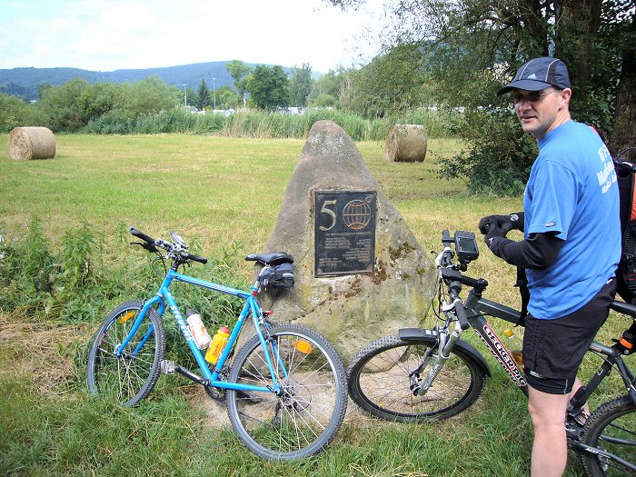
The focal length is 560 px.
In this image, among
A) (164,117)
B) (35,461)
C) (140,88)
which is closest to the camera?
(35,461)

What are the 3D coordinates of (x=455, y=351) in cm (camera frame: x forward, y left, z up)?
(355, -87, -71)

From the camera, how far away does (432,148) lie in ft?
76.8

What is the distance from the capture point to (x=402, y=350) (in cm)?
404

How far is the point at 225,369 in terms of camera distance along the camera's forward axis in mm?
3729

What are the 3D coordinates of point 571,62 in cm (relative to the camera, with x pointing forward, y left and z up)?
(1011, -455, 316)

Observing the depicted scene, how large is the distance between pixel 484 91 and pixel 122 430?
10411 mm

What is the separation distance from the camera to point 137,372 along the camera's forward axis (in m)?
4.12

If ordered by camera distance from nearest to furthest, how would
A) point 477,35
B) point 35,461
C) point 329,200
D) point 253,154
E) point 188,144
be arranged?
1. point 35,461
2. point 329,200
3. point 477,35
4. point 253,154
5. point 188,144

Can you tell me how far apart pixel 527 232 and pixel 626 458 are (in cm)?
160

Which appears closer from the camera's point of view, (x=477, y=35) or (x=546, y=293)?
(x=546, y=293)

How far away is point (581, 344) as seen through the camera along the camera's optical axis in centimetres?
265

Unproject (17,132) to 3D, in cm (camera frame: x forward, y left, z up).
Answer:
(1806, 960, 340)

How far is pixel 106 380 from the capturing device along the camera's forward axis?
161 inches

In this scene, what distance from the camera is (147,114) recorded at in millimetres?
38031

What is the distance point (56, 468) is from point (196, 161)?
15.5 meters

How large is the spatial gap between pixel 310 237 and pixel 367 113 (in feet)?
37.7

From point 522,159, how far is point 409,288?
30.0 ft

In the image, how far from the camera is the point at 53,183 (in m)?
12.8

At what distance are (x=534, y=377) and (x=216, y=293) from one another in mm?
2965

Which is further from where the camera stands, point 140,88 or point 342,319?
point 140,88

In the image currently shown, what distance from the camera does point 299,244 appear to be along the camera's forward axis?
4.12m

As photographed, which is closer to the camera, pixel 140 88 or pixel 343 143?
pixel 343 143
